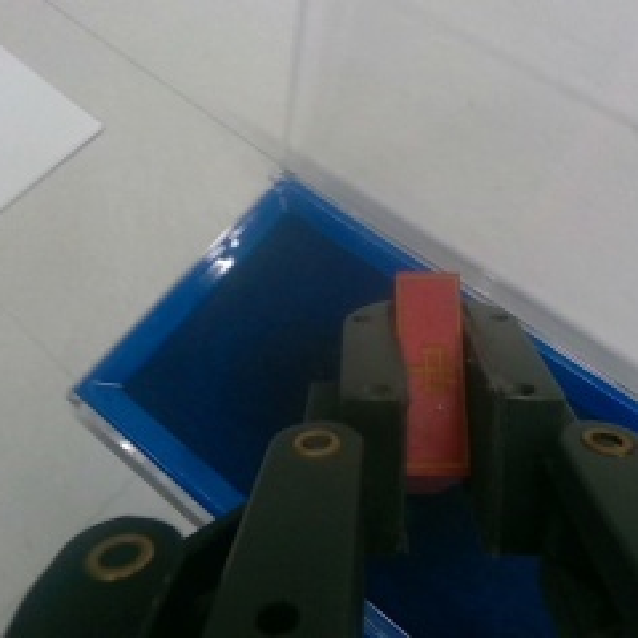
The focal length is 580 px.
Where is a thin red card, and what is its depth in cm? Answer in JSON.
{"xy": [437, 373], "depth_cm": 9.5}
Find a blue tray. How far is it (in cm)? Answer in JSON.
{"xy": [251, 330], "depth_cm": 15.0}
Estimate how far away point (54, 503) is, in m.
0.150
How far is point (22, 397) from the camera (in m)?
0.162
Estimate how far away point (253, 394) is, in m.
0.143
